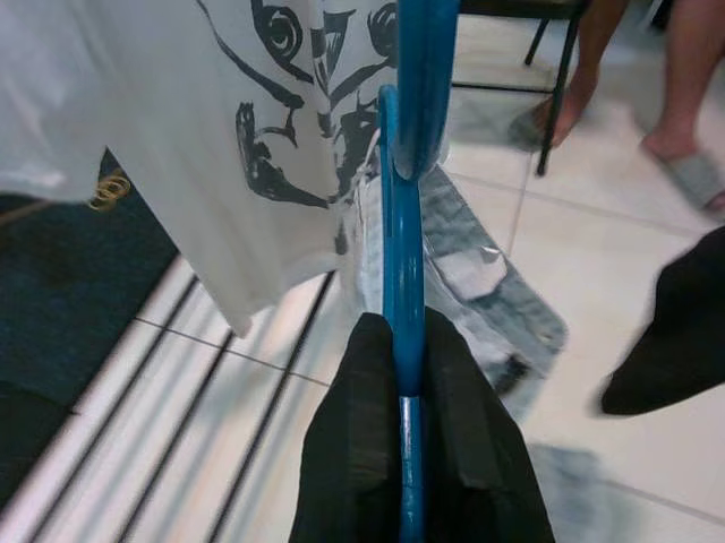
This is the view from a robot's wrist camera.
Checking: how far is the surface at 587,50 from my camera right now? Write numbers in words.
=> Nine hundred ninety millimetres.
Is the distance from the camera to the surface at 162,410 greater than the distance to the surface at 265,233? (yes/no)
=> Yes.
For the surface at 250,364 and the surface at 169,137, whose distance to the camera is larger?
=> The surface at 250,364.
